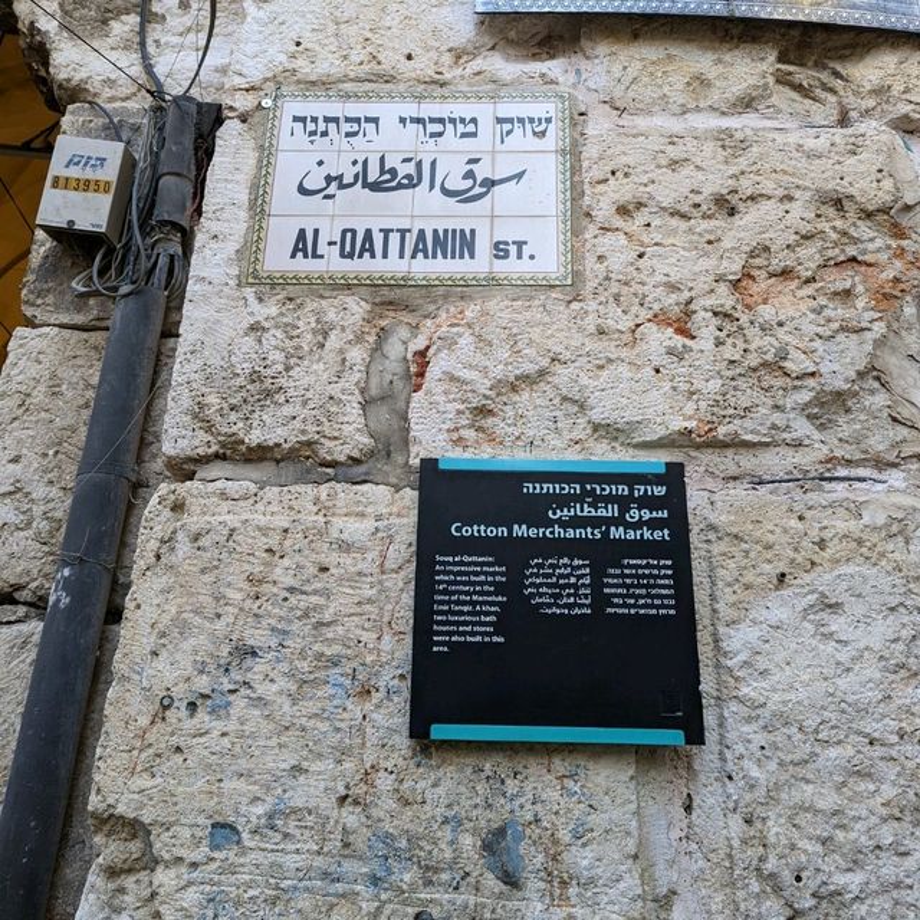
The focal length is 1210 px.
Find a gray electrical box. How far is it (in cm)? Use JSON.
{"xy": [86, 190], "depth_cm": 216.7}
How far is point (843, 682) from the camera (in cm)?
181.1
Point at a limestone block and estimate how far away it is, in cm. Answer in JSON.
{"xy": [262, 347], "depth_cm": 202.6}
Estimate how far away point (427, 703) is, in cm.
179.4
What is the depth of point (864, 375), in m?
1.983
